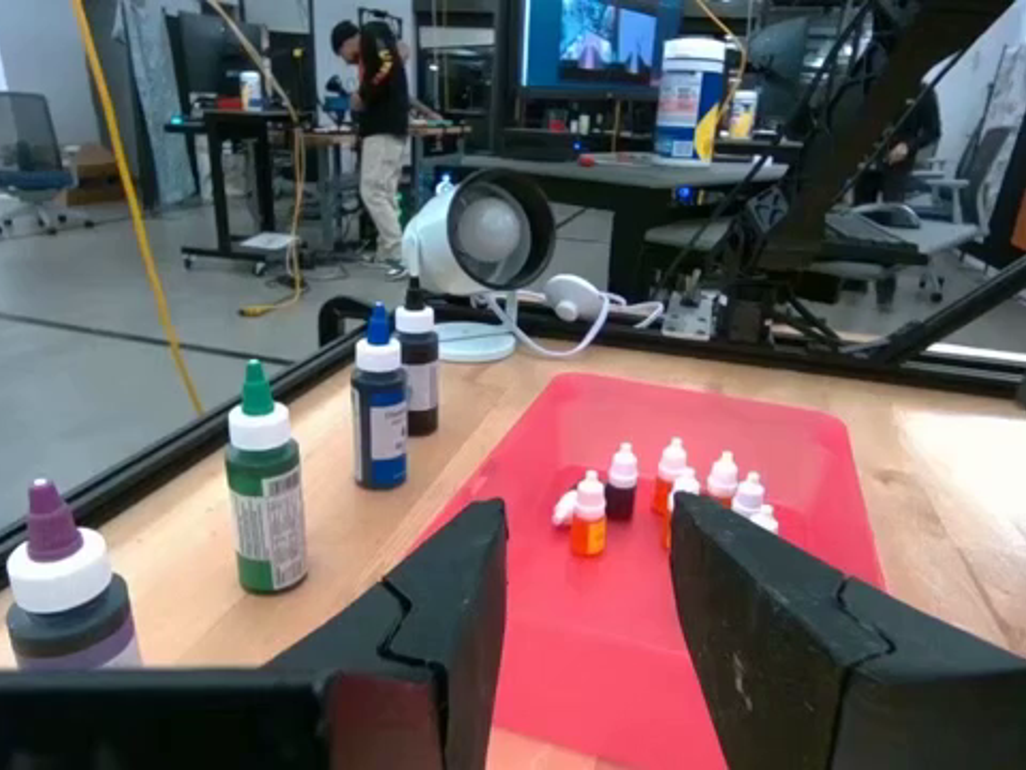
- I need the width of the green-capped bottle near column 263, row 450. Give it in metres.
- That'd be about 0.032 m.
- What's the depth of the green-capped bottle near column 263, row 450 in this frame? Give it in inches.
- 12.6 in from the camera.
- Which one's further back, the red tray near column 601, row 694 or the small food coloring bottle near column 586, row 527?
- It would be the small food coloring bottle.
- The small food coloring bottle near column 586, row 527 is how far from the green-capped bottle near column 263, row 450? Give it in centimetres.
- Roughly 17.4 cm.
